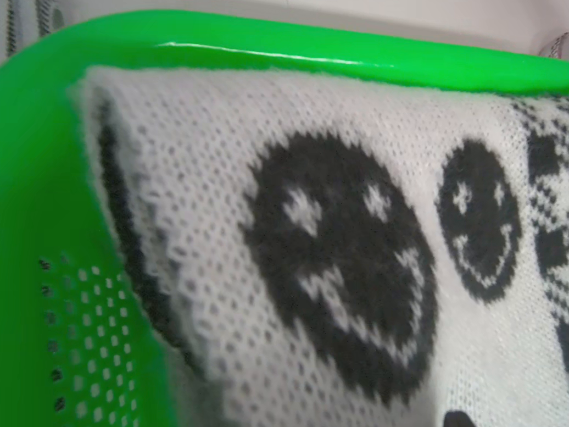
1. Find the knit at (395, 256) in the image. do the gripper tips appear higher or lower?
Lower.
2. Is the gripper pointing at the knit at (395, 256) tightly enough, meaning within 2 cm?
No.
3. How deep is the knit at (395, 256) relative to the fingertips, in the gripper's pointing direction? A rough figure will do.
1 in.
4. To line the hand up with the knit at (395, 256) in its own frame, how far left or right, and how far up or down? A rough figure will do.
Right by 1 in and up by 1 in.
